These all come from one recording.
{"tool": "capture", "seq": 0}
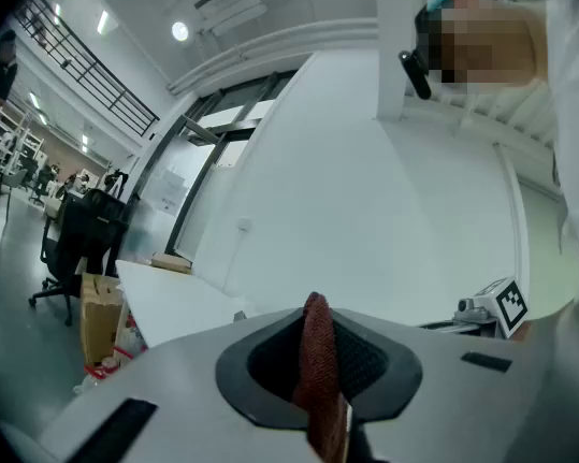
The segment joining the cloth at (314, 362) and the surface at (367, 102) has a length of 182.8 centimetres.
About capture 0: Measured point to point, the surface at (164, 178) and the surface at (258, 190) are 240.6 centimetres apart.
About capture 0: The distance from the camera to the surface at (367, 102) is 116.6 centimetres.
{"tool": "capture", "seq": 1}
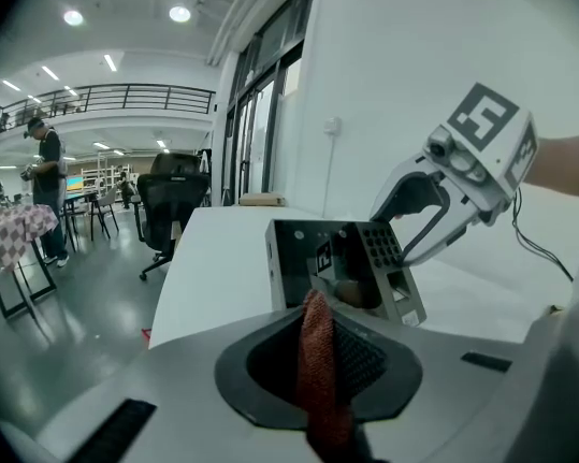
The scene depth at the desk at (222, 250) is 35.3 centimetres.
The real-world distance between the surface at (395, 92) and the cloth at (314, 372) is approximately 84.8 centimetres.
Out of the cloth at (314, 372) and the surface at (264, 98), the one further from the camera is the surface at (264, 98).
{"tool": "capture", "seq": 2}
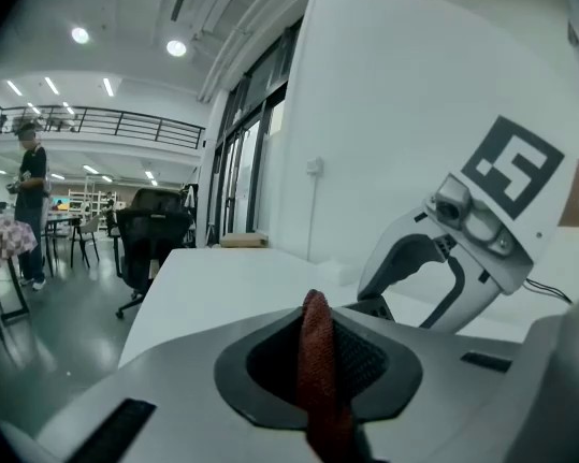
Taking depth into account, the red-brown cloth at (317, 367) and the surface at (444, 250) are 13.9 centimetres apart.
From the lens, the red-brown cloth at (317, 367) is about 6.7 centimetres away.
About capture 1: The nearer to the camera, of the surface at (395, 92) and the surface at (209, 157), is the surface at (395, 92).
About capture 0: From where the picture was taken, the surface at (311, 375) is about 6.4 centimetres away.
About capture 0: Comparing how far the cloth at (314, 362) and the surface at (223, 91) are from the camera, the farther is the surface at (223, 91).
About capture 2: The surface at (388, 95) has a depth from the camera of 48.6 centimetres.
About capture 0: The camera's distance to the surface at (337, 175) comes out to 103.3 centimetres.
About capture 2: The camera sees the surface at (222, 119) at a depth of 356.5 centimetres.
